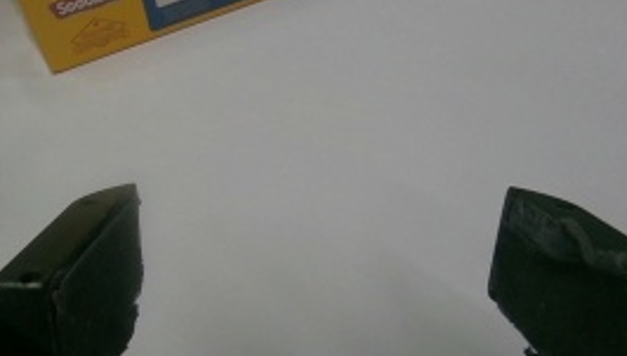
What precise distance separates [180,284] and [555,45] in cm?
24.1

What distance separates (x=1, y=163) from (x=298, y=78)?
161 mm

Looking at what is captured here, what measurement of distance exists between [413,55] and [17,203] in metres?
0.221

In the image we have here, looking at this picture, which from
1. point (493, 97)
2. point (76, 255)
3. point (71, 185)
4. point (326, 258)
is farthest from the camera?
point (493, 97)

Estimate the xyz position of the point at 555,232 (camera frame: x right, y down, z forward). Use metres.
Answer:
(0.038, 0.009, 0.084)

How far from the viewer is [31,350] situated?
0.203 ft

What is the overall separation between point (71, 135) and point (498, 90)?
0.727 ft

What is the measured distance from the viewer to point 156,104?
27.3 cm

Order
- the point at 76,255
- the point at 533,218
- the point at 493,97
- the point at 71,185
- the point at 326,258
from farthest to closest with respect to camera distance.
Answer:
the point at 493,97 > the point at 71,185 > the point at 326,258 > the point at 533,218 > the point at 76,255

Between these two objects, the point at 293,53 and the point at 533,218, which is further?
the point at 293,53

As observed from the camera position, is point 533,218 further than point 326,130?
No

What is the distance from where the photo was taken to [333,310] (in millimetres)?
187

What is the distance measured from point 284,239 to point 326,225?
0.019 meters

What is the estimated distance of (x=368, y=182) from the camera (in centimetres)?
23.0

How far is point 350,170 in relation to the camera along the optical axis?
0.236 m

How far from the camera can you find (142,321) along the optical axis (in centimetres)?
18.4

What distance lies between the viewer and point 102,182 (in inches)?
9.19

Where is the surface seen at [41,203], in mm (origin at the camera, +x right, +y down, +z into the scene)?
(-126, 12, 225)

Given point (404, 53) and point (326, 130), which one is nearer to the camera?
point (326, 130)

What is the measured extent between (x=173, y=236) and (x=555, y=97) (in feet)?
0.650

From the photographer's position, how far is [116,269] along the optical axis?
0.078m

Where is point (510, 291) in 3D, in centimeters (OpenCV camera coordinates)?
(3.5, 2.0, 9.5)

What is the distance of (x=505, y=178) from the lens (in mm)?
231
